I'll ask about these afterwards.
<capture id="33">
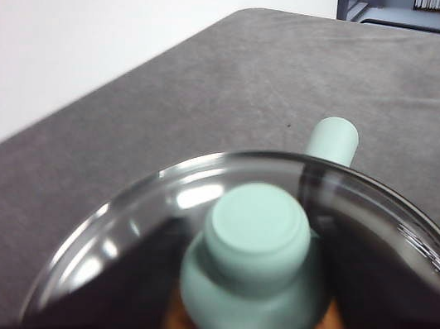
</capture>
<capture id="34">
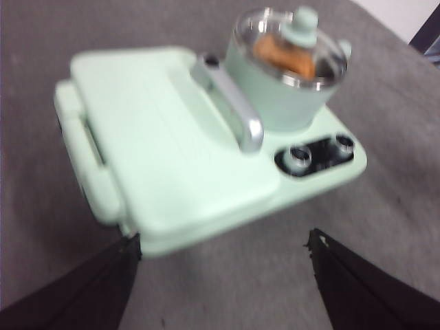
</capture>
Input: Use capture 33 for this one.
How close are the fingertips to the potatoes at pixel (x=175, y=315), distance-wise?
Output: approx. 3.8 centimeters
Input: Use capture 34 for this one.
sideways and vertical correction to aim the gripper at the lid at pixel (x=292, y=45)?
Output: right 8.4 centimeters, up 7.5 centimeters
